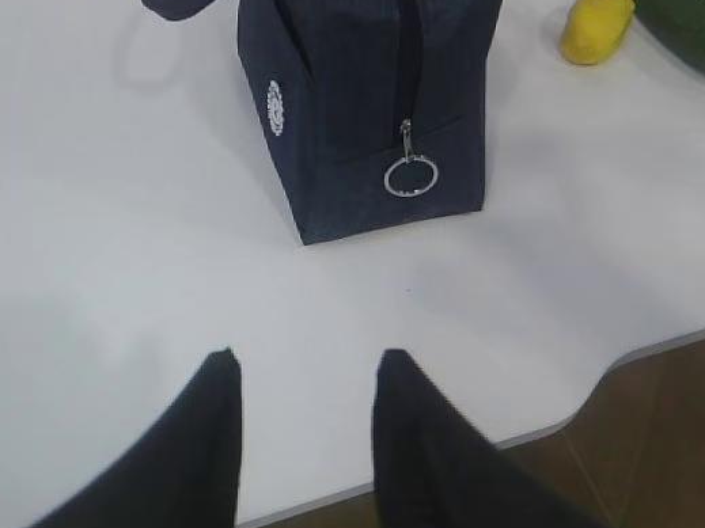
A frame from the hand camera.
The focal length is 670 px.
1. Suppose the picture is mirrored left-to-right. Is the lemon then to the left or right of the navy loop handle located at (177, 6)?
left
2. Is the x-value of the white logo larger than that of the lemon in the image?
no
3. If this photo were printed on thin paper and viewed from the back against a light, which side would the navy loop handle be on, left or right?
right
